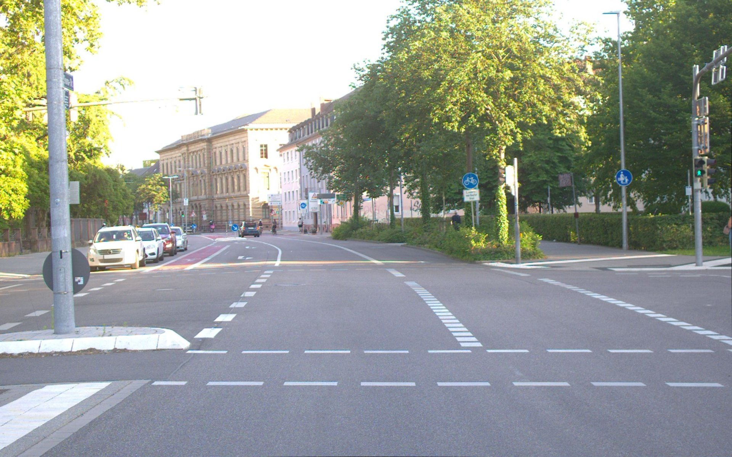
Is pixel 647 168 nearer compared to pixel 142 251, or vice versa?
pixel 142 251

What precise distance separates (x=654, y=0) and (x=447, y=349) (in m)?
41.9

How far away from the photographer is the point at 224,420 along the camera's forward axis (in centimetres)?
1001

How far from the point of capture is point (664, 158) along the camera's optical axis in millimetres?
49189

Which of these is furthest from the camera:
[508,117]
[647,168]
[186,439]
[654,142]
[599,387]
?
[647,168]

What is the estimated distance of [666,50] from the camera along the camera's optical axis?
47312mm

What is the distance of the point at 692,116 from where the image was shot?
44663mm

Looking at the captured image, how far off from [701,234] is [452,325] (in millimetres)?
27409

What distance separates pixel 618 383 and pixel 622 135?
135ft

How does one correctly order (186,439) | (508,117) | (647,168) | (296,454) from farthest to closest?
(647,168), (508,117), (186,439), (296,454)

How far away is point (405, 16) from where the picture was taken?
4998 cm

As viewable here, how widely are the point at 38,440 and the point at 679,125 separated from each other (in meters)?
38.9

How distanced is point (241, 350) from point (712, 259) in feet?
79.3

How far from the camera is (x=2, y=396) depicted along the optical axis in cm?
1163

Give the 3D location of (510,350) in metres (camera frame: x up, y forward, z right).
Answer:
(-1.49, 15.40, 1.73)

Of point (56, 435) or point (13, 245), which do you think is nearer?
point (56, 435)

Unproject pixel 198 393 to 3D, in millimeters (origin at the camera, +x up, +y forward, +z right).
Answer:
(-1492, 11509, -1453)

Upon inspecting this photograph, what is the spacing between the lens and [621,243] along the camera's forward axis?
51.1 meters

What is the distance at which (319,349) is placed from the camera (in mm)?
15461

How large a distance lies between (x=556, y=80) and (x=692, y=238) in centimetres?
704

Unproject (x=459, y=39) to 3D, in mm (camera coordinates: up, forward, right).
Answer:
(6268, 44691, 3297)

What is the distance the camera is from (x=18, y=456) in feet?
27.8
